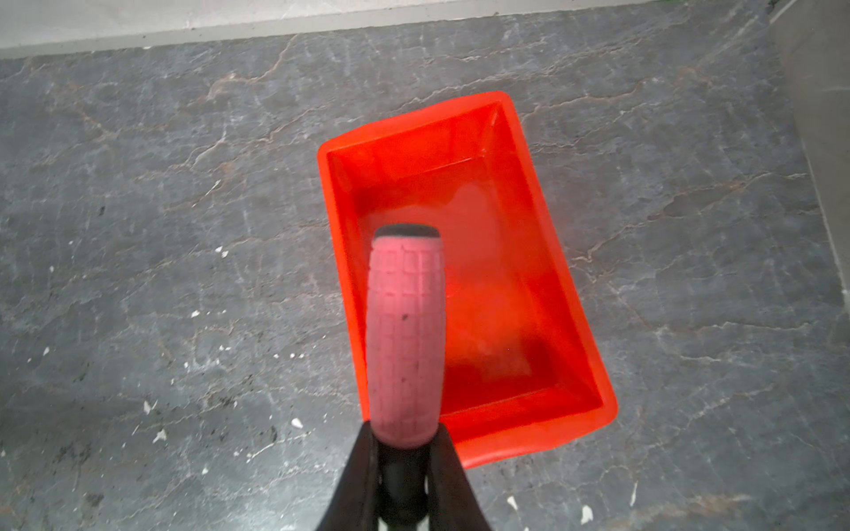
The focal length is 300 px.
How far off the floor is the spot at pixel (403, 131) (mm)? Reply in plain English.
Relative to the floor, the height of the spot at pixel (403, 131) is 60 mm.
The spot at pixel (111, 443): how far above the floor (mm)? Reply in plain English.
Relative to the floor, the height of the spot at pixel (111, 443) is 0 mm.
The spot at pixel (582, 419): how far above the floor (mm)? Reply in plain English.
Measured up from the floor, the spot at pixel (582, 419) is at 63 mm.
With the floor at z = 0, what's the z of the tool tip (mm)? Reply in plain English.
The tool tip's height over the floor is 135 mm.
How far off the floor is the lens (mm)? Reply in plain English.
The lens's height over the floor is 238 mm.
